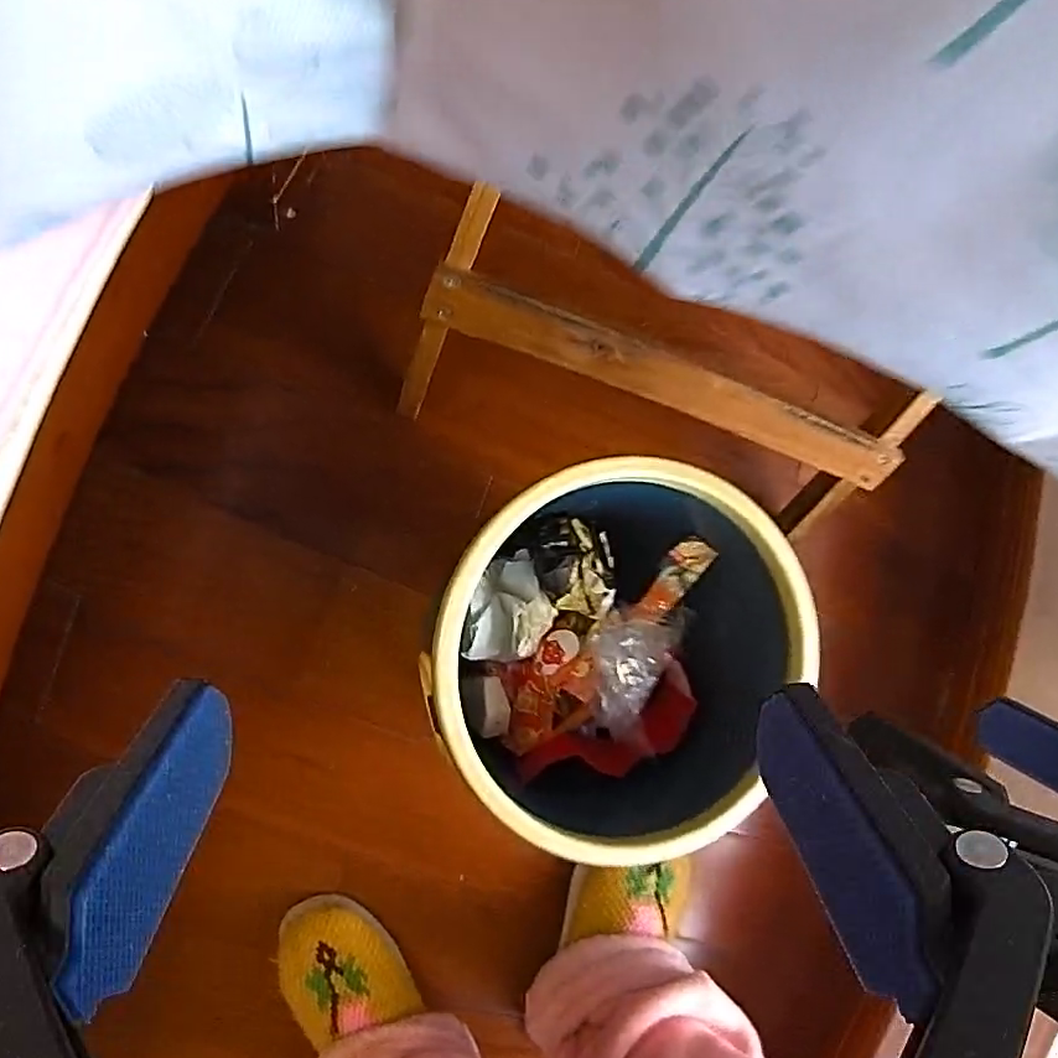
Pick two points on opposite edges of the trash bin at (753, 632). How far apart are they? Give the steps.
Actual size ~ 23.3 cm
Opposite edges: (537, 845), (701, 471)
Apparent size = sqrt((701 - 537)**2 + (845 - 471)**2) = 408 px
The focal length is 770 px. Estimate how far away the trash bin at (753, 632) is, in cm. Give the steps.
Distance = focal length * actual size / apparent size = 770 * 23.3 / 408 = 44.0 cm
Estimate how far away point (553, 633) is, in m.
0.52
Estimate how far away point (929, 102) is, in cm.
11.1
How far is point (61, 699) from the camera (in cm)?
54.7
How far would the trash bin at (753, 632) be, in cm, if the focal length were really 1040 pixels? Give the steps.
Distance = focal length * actual size / apparent size = 1040 * 23.3 / 408 = 59.4 cm
